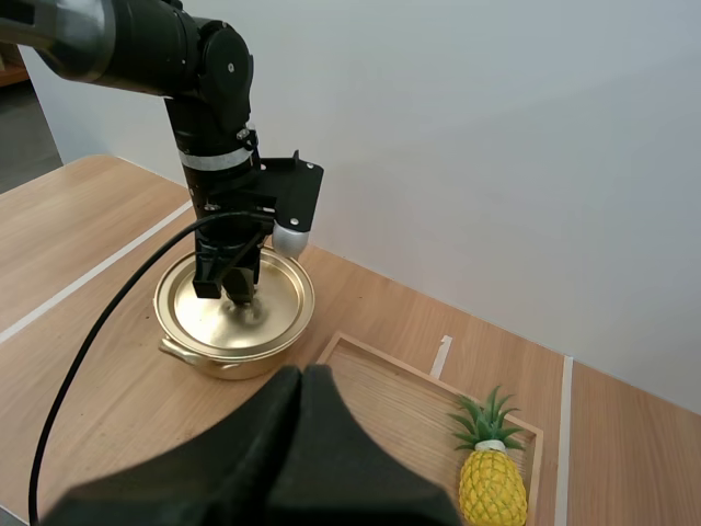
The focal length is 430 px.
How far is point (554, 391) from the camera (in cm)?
53.7
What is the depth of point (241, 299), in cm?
45.1
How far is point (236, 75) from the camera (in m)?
0.301
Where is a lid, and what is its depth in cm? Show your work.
Location: (220, 329)
Endpoints: (156, 312), (313, 300)
Apparent size = √((313 - 156)² + (312 - 300)²) = 157 px
True size ≈ 16.5 cm
Depth = focal length · true size / apparent size = 430 · 16.5 / 157 = 45.2 cm
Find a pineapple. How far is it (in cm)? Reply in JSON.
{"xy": [493, 492], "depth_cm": 37.4}
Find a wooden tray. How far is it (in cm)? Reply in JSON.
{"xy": [400, 404], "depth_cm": 47.8}
